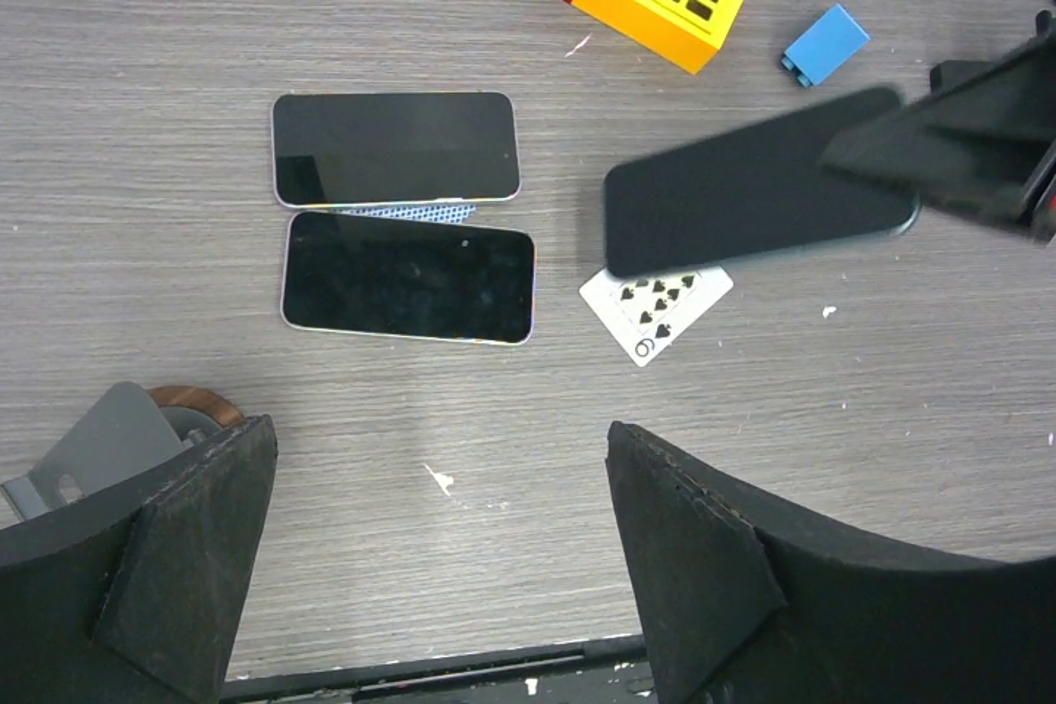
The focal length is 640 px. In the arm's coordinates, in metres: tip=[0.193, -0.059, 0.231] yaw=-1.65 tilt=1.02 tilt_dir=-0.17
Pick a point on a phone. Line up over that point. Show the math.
Phone: pixel (370, 147)
Spot straight below the gripper: (386, 438)
Gap right in the image ≈ -0.012 m
Gap up in the image ≈ 0.172 m
Image right, in the arm's axes = (cos(yaw), sin(yaw)) = (cos(-1.65), sin(-1.65)) = (-0.079, -0.997)
Image up, in the arm's axes = (-sin(yaw), cos(yaw)) = (0.997, -0.079)
Move = gap right × image right + gap up × image up = -0.012 × (-0.079, -0.997) + 0.172 × (0.997, -0.079) = (0.172, -0.002) m
Goal = tip + move = (0.193, -0.059) + (0.172, -0.002) = (0.365, -0.061) m
Length of the move = √(0.172² + (-0.002)²) = 0.172 m
Lined up before moving (within 0.02 m)? 0.172 ≥ 0.02, so no
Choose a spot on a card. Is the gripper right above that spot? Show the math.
Card: pixel (646, 307)
Spot straight below the gripper: (386, 438)
Gap right in the image ≈ 0.163 m
Gap up in the image ≈ 0.081 m
Image right, in the arm's axes = (cos(yaw), sin(yaw)) = (cos(-1.65), sin(-1.65)) = (-0.079, -0.997)
Image up, in the arm's axes = (-sin(yaw), cos(yaw)) = (0.997, -0.079)
Move = gap right × image right + gap up × image up = 0.163 × (-0.079, -0.997) + 0.081 × (0.997, -0.079) = (0.068, -0.169) m
Goal = tip + move = (0.193, -0.059) + (0.068, -0.169) = (0.261, -0.228) m
Length of the move = √(0.068² + (-0.169)²) = 0.182 m
Lined up (within 0.02 m)? 0.182 ≥ 0.02, so no
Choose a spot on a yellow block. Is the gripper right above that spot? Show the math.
Yellow block: pixel (681, 28)
Spot straight below the gripper: (386, 438)
Gap right in the image ≈ 0.179 m
Gap up in the image ≈ 0.252 m
Image right, in the arm's axes = (cos(yaw), sin(yaw)) = (cos(-1.65), sin(-1.65)) = (-0.079, -0.997)
Image up, in the arm's axes = (-sin(yaw), cos(yaw)) = (0.997, -0.079)
Move = gap right × image right + gap up × image up = 0.179 × (-0.079, -0.997) + 0.252 × (0.997, -0.079) = (0.237, -0.198) m
Goal = tip + move = (0.193, -0.059) + (0.237, -0.198) = (0.430, -0.257) m
Length of the move = √(0.237² + (-0.198)²) = 0.309 m
Lined up (within 0.02 m)? 0.309 ≥ 0.02, so no
